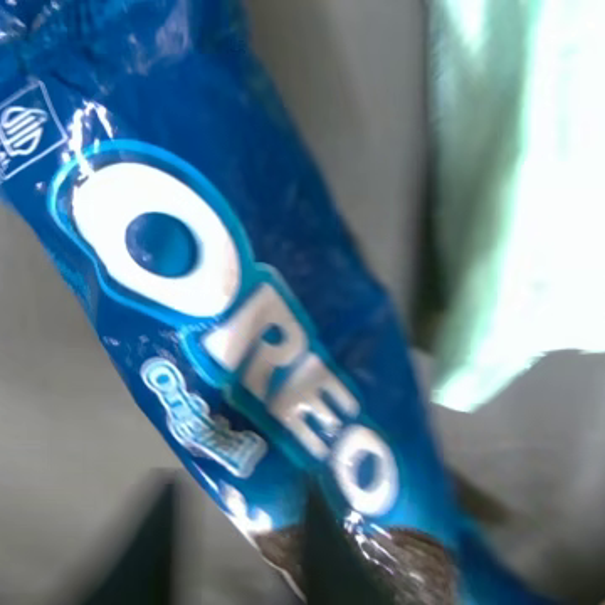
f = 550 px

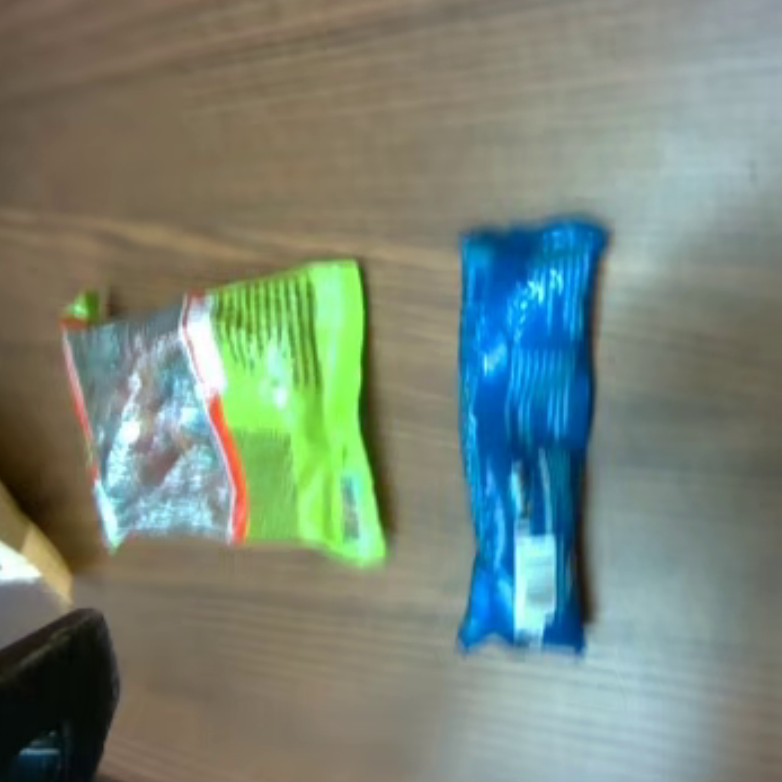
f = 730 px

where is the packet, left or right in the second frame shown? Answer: right
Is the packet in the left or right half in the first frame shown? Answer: left
